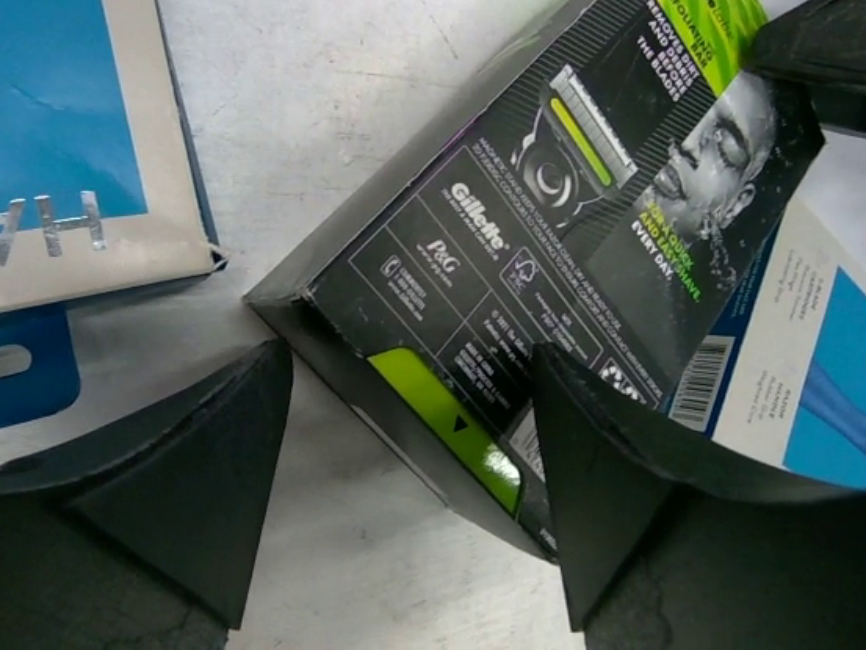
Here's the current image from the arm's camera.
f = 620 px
In order to align with the black-and-lime pack, should the arm translate left or right? -> Right
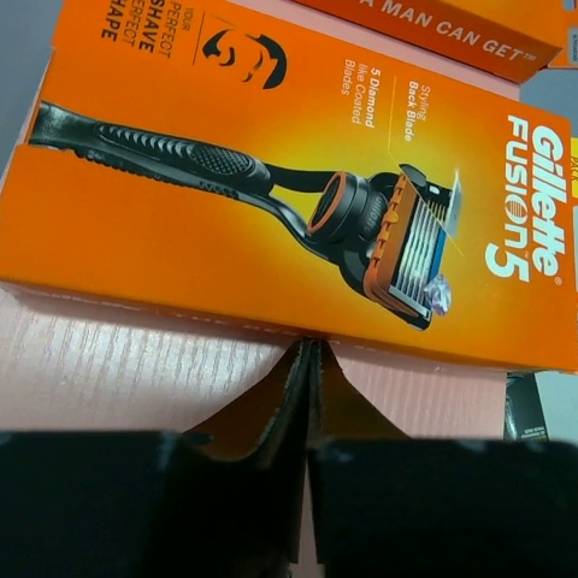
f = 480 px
In order to align with the lowest orange pack at <224, 163>, should the arm translate left or right? -> Left
